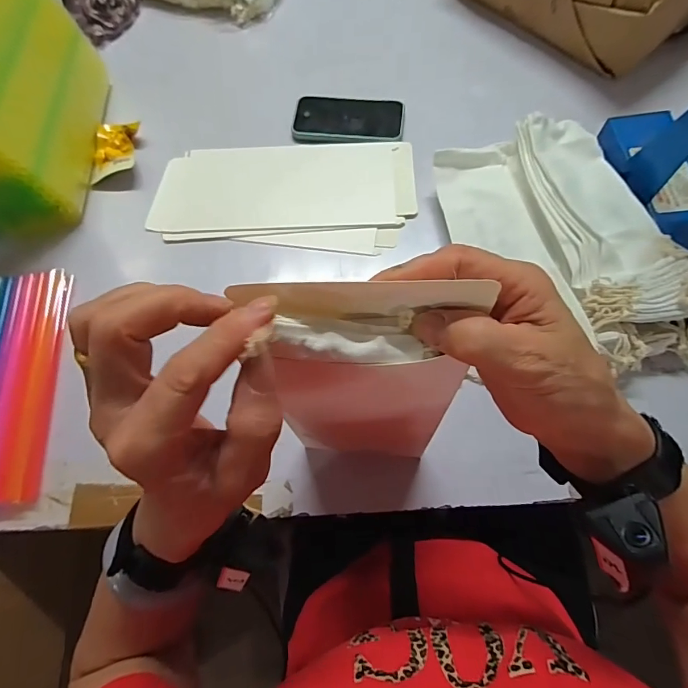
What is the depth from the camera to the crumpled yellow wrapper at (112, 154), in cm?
62.2
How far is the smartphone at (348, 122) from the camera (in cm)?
62.5
